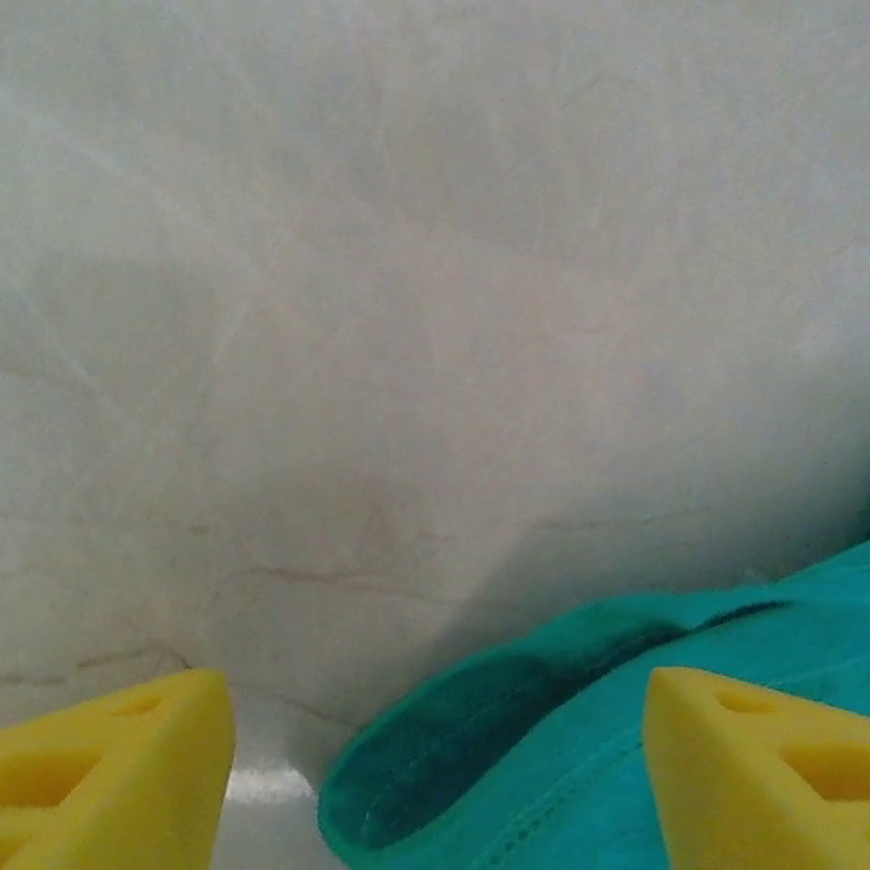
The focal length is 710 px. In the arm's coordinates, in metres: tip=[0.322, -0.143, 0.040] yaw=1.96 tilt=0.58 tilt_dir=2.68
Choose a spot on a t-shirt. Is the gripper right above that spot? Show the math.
T-shirt: pixel (588, 744)
Spot straight below the gripper: (375, 649)
Error right in the picture ≈ 0.023 m
Error up in the picture ≈ -0.010 m
Picture right, in the arm's axes = (cos(yaw), sin(yaw)) = (cos(1.96), sin(1.96)) = (-0.379, 0.925)
Picture up, in the arm's axes = (-sin(yaw), cos(yaw)) = (-0.925, -0.379)
Move = error right × picture right + error up × picture up = 0.023 × (-0.379, 0.925) + (-0.010) × (-0.925, -0.379) = (0.001, 0.025) m
Goal = tip + move = (0.322, -0.143) + (0.001, 0.025) = (0.323, -0.118) m
Length of the move = √(0.001² + 0.025²) = 0.025 m
Lined up (within 0.02 m)? 0.025 ≥ 0.02, so no
